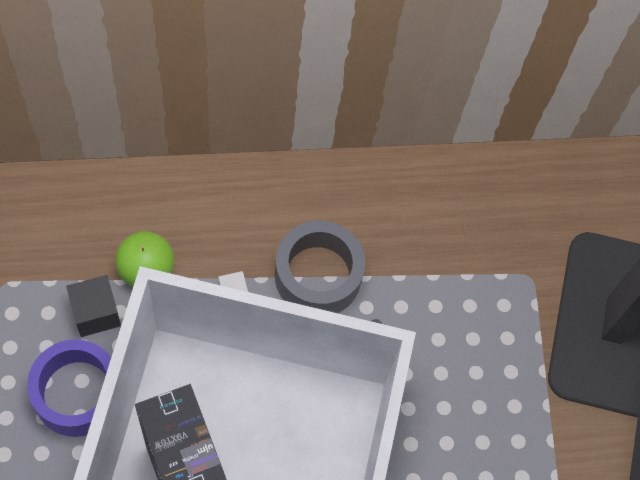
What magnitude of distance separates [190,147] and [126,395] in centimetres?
62.1

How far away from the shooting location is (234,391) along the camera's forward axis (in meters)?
1.435

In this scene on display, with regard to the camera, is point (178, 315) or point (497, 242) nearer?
point (178, 315)

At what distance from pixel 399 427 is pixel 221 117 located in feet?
1.943

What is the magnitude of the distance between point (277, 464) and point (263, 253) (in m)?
0.262

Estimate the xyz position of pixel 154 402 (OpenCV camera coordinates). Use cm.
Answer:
(-16.5, 16.2, 123.3)

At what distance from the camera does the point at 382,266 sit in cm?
151.4

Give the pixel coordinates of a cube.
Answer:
(93, 306)

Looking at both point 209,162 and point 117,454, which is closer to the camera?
point 117,454

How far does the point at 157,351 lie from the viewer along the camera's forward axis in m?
1.448

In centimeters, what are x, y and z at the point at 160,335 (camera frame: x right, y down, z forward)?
(-18.8, 11.3, 145.6)

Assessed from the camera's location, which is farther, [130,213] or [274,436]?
[130,213]

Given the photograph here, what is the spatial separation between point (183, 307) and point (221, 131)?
1.768 ft

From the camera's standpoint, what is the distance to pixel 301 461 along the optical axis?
140.9 centimetres

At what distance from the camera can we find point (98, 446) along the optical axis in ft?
4.083

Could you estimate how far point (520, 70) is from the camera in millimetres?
1749

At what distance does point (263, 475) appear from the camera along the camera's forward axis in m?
1.400

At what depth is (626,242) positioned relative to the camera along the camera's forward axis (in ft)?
5.045
